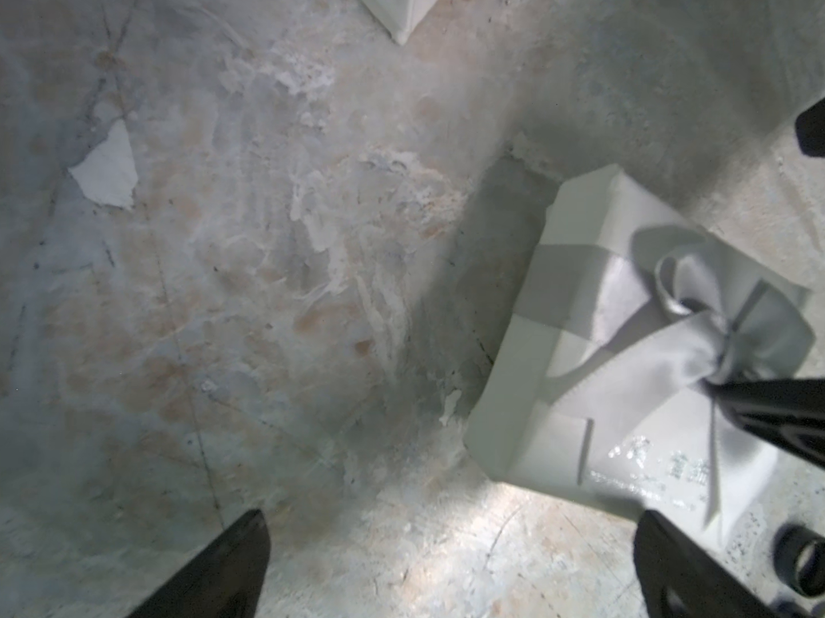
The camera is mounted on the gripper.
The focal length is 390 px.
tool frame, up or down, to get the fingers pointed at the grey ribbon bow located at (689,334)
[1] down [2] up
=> [2]
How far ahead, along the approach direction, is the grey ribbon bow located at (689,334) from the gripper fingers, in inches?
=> 1.0 inches
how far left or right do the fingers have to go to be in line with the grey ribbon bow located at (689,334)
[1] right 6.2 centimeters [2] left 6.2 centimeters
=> [1]
